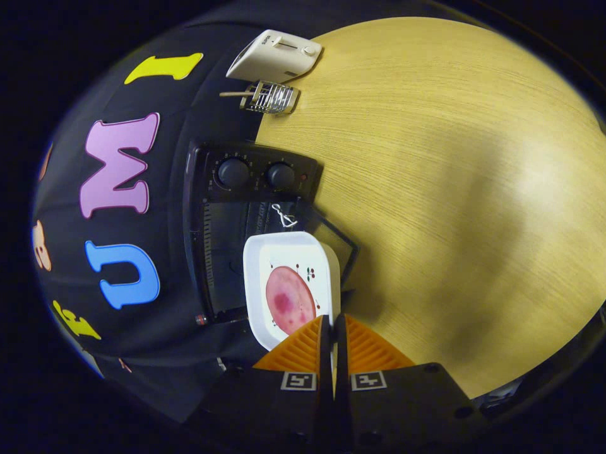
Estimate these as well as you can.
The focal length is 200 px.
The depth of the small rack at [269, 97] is 34 centimeters.
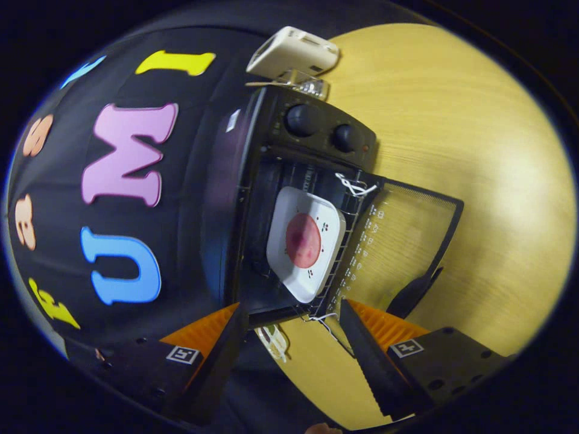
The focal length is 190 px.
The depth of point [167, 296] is 56 centimeters.
